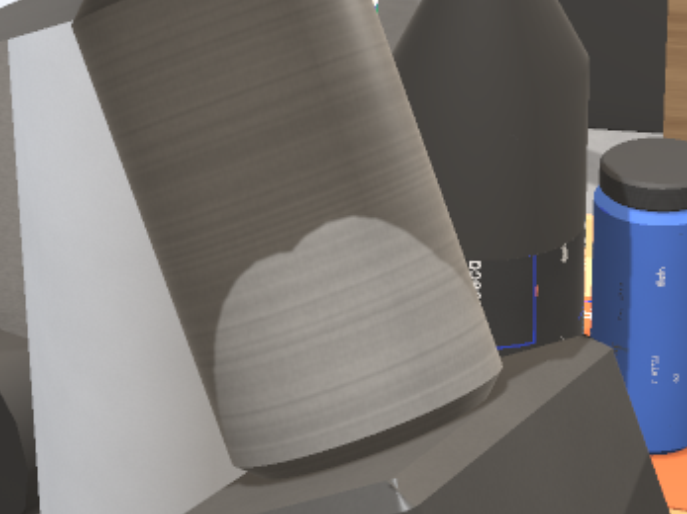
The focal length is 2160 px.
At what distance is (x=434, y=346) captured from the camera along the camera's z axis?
0.946 feet

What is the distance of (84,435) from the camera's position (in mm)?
559

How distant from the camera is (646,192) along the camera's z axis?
102.0 centimetres

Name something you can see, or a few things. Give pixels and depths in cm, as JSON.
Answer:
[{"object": "jar", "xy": [660, 281], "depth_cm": 103.7}]

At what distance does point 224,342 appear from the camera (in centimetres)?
29.0

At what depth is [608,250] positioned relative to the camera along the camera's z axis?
3.425 ft

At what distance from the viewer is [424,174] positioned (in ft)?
0.968

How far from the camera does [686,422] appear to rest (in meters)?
1.076
